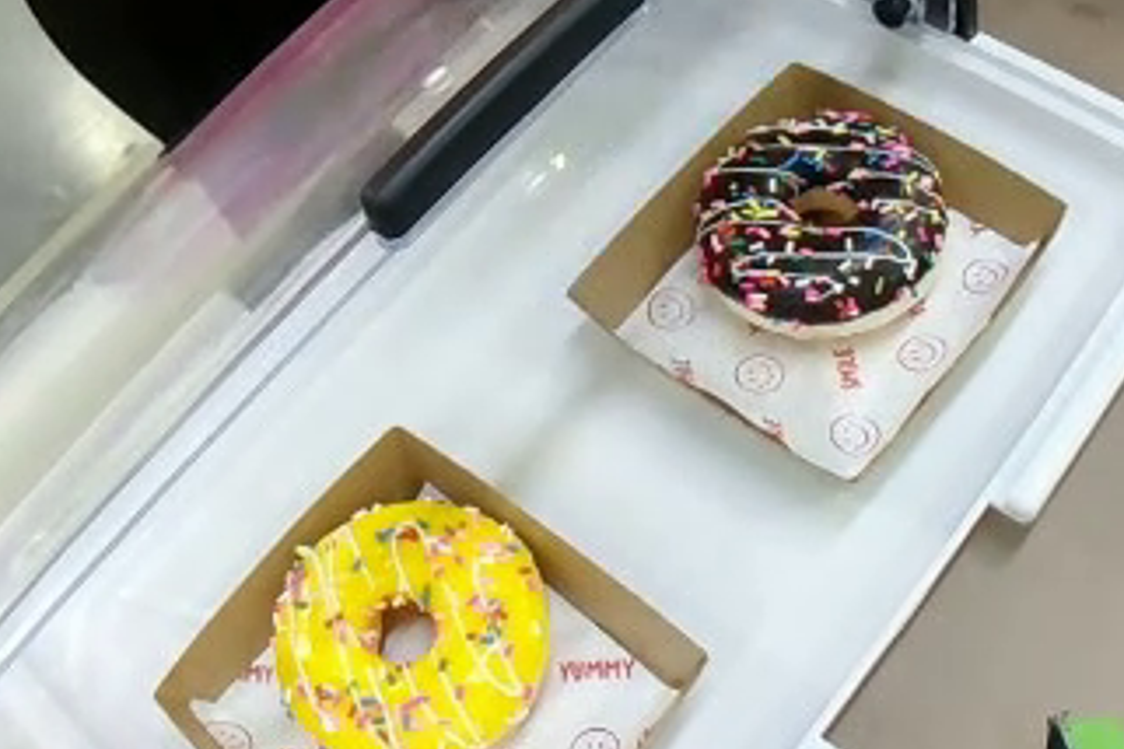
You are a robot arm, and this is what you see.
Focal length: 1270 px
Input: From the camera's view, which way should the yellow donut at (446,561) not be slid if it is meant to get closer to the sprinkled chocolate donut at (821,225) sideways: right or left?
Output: Left
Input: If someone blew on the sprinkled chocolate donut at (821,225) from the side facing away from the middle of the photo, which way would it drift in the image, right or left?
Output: Left
